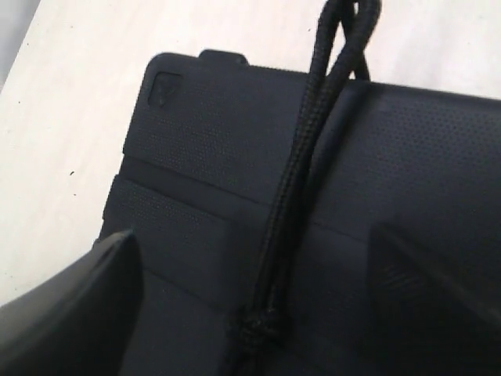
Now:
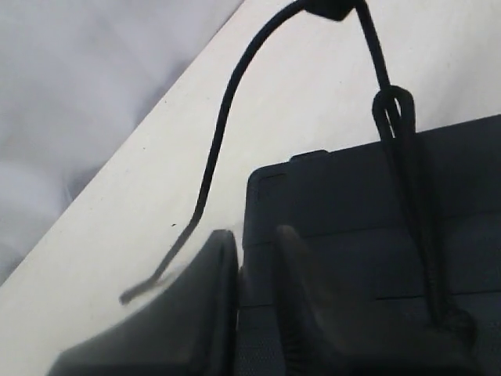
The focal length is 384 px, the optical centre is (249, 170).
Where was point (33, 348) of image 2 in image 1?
out of view
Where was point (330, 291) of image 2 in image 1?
on the gripper
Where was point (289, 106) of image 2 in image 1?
[158, 12]
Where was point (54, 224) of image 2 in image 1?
out of view
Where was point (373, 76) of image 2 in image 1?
out of view
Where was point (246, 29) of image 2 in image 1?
out of view
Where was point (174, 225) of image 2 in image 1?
[72, 172]
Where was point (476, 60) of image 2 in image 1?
out of view
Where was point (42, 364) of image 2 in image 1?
out of view
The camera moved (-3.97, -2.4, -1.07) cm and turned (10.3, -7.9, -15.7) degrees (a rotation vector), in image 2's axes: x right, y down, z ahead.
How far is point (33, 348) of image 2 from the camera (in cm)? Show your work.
In image 1: out of view, so can't triangulate
Depth by eye ~ 36.2 cm
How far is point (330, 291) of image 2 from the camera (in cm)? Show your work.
In image 1: it moves with the camera, so can't triangulate
Depth by eye ~ 7.8 cm
